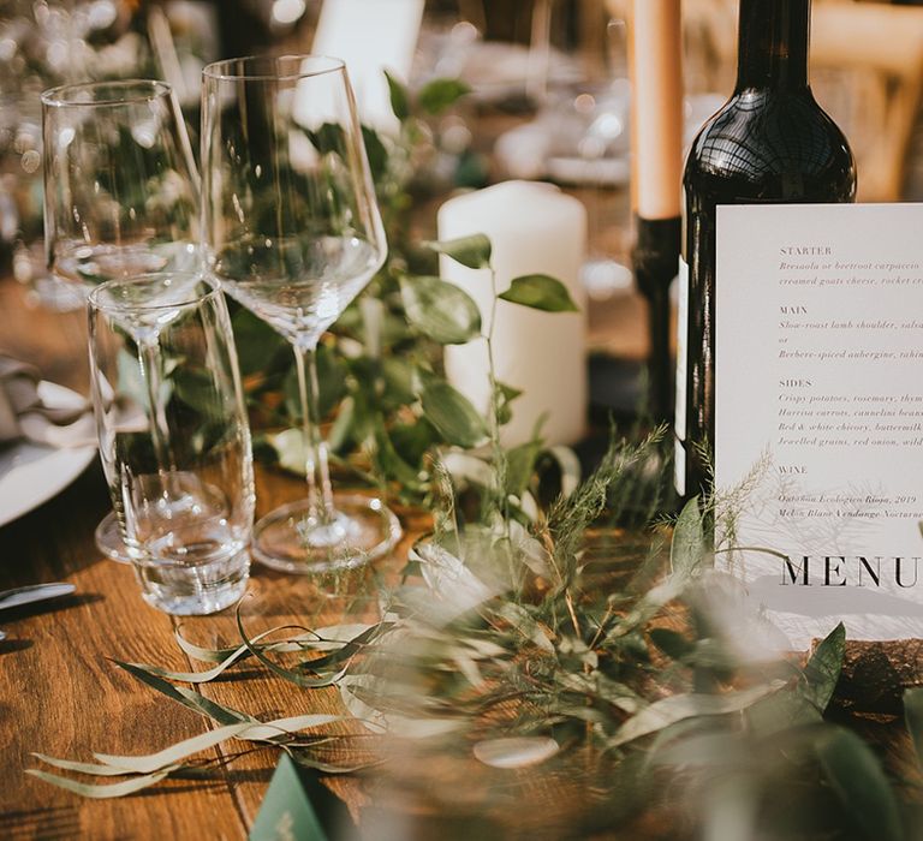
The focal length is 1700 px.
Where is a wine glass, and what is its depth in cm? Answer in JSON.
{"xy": [296, 261], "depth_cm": 77.4}
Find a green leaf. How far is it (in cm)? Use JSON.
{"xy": [688, 710], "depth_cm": 63.6}
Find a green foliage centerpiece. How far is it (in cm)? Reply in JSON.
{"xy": [528, 622], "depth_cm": 67.9}
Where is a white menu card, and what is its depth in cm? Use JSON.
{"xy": [823, 413], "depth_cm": 67.6}
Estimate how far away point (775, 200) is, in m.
0.674
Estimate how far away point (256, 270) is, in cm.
76.8
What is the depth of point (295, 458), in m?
0.884
